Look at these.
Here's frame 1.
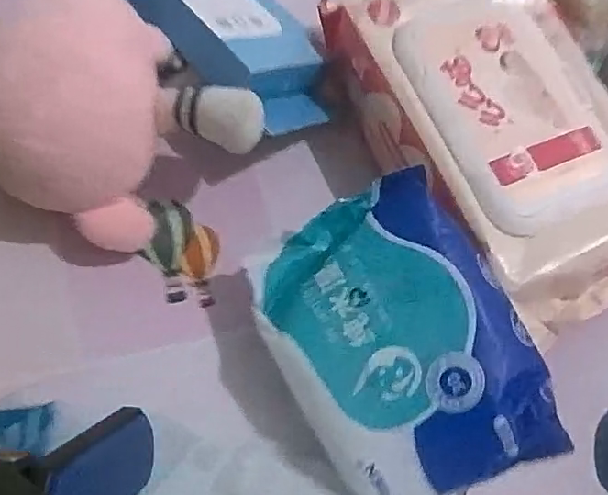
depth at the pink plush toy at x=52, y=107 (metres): 0.241
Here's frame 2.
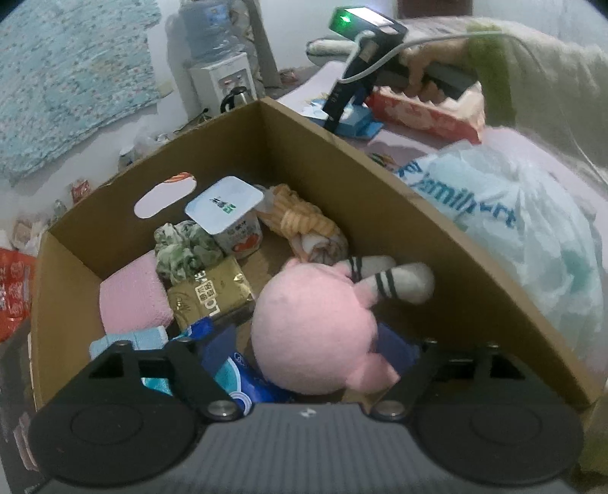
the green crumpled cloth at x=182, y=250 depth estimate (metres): 0.263
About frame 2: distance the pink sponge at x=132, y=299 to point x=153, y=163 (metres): 0.142
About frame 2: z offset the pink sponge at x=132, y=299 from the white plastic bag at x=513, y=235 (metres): 0.101
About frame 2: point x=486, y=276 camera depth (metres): 0.128
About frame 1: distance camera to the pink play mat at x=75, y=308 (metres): 0.280
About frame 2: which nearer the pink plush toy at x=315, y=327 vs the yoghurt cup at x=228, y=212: pink plush toy
